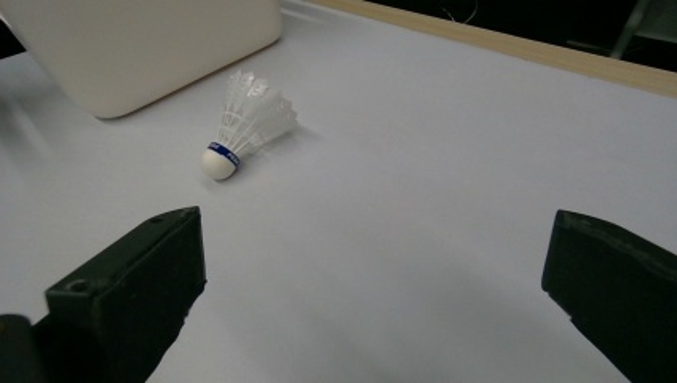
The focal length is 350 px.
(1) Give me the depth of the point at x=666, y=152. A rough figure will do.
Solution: 24 cm
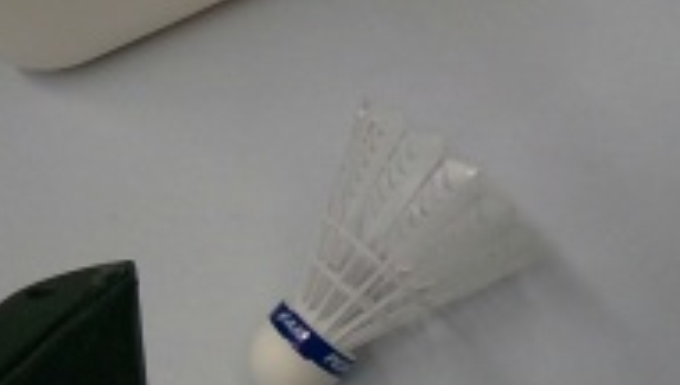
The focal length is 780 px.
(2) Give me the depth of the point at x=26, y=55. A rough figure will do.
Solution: 29 cm
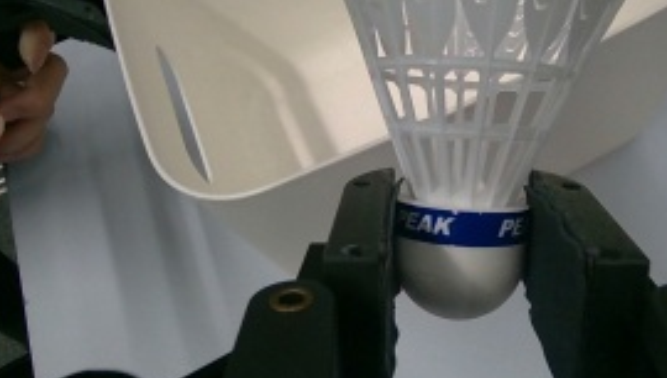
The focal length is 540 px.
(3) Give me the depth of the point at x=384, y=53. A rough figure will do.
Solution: 8 cm
